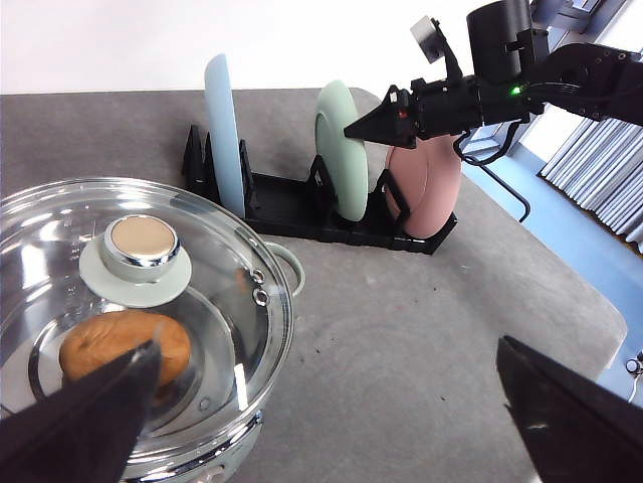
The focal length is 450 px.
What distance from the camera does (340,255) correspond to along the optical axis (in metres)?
0.674

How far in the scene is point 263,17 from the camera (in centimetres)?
82.9

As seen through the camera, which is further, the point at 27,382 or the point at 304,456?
the point at 304,456

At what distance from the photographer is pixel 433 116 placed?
0.511 metres

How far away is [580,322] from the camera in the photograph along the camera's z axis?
79.9cm

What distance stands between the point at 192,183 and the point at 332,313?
0.238 metres

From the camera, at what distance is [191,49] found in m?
0.781

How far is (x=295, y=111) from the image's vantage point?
0.941 metres

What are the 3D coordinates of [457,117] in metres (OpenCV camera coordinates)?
(0.135, -0.136, 0.503)

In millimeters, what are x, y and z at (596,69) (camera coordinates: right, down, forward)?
(240, -157, 420)

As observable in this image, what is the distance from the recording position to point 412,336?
2.006 ft

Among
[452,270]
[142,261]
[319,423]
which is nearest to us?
[142,261]

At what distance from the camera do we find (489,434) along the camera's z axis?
1.788 feet

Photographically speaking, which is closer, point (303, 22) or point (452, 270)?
point (452, 270)

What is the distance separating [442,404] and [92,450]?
52.6cm

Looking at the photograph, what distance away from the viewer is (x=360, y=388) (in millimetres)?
519

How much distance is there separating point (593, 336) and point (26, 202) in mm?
827

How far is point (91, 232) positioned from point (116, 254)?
13.0 cm

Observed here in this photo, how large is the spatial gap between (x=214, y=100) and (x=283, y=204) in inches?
9.23

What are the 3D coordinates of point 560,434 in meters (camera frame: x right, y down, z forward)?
(0.042, 0.036, 0.086)

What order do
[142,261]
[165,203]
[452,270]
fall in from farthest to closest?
[452,270], [165,203], [142,261]

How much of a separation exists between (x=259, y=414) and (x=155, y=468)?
8.0 cm
